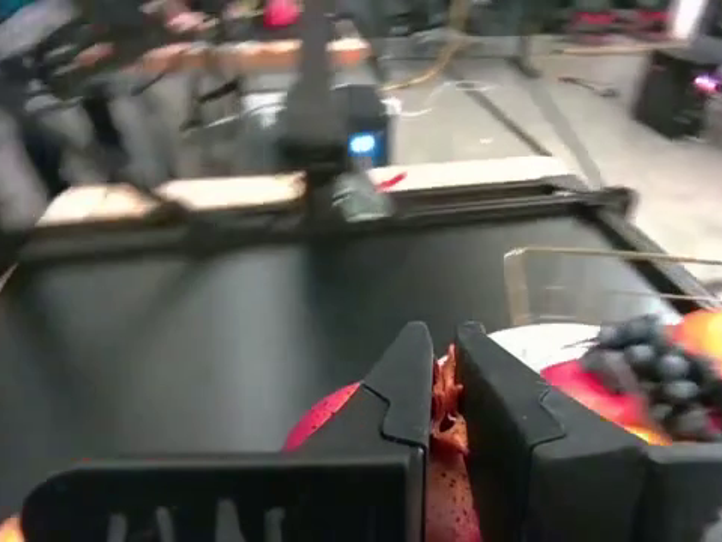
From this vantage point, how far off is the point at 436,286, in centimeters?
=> 53.2 centimeters
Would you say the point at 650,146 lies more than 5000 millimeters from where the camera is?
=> No
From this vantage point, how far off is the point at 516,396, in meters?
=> 0.070 meters
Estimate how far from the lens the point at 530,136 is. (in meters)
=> 3.058 meters
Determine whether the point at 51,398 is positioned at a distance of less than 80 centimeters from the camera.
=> Yes
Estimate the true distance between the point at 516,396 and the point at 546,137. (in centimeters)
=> 333.2 centimeters
